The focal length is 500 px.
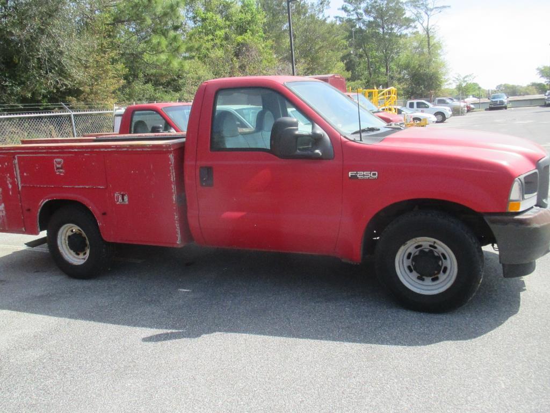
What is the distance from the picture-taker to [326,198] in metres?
4.27

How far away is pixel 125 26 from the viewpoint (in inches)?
1013

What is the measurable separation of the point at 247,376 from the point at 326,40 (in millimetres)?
48134

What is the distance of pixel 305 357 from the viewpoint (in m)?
3.59

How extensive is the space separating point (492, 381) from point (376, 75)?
2827 inches

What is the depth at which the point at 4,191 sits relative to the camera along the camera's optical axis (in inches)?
225

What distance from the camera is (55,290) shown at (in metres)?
5.32

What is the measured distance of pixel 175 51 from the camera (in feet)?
88.0

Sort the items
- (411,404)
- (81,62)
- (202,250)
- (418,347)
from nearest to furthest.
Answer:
(411,404) → (418,347) → (202,250) → (81,62)

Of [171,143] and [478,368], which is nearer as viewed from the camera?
[478,368]

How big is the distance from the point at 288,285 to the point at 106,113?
48.0 ft

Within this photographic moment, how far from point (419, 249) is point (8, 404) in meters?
3.20

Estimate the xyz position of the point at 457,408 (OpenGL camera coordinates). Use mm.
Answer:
(1068, -1178, -2910)

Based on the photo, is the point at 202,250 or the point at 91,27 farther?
the point at 91,27

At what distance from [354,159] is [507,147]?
123 centimetres

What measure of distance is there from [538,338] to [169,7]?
80.5 feet

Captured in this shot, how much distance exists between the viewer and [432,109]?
38.4 m

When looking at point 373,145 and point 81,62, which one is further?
point 81,62

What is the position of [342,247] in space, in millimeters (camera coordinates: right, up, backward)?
(588, -354, -4344)

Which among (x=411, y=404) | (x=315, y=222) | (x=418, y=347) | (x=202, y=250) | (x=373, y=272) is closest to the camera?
(x=411, y=404)

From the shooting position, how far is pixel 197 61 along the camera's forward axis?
30875 mm

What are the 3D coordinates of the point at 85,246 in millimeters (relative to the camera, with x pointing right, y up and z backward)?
(-2131, -449, -5590)

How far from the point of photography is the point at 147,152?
4.82 meters
